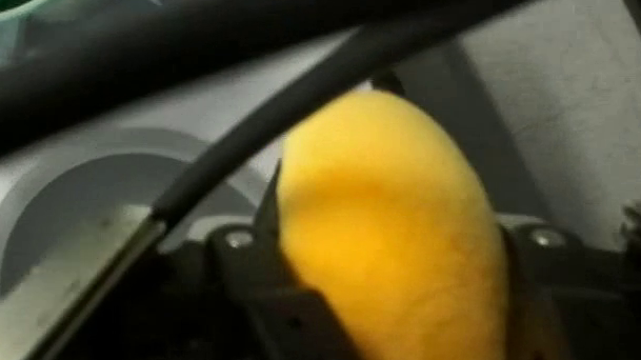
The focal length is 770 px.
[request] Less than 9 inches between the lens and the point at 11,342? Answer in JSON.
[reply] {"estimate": true}
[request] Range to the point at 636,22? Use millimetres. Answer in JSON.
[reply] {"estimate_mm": 1235}
